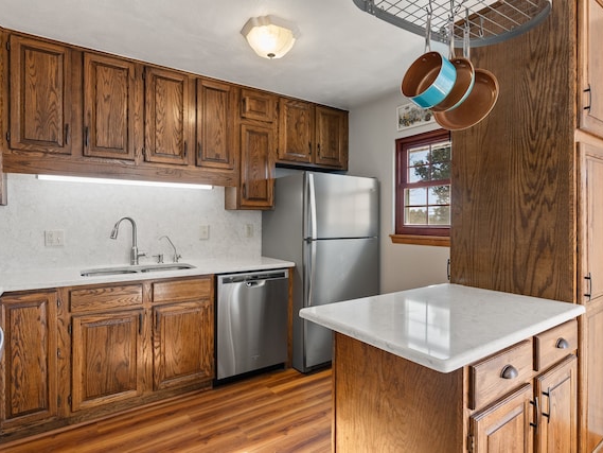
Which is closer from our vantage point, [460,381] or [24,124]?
[460,381]

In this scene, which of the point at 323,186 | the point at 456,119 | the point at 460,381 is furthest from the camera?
the point at 323,186

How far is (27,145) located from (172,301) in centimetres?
128

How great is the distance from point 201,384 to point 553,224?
239cm

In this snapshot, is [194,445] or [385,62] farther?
[385,62]

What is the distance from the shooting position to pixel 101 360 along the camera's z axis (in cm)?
231

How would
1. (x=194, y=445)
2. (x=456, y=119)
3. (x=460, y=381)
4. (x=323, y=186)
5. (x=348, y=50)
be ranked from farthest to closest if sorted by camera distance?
1. (x=323, y=186)
2. (x=348, y=50)
3. (x=194, y=445)
4. (x=456, y=119)
5. (x=460, y=381)

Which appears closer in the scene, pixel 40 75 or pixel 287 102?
pixel 40 75

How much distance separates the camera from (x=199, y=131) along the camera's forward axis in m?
2.86

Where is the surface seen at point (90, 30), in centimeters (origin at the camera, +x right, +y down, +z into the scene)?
(-123, -114, 220)

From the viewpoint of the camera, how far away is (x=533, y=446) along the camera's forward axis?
1272 millimetres

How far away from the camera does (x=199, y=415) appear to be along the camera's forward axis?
2.36m

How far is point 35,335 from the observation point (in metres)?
2.11

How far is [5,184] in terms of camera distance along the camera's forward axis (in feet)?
7.58

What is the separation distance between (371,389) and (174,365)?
1739mm

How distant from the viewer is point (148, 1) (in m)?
1.90

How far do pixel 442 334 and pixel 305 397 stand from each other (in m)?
1.74

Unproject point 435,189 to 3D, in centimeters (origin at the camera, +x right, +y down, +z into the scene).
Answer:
(109, -30, 302)

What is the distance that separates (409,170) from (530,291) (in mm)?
1782

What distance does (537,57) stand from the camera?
1.59 metres

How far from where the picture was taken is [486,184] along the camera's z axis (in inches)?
69.6

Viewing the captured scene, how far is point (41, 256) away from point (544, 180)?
2995mm

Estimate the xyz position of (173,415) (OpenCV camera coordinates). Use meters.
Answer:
(-0.81, 1.19, 2.36)
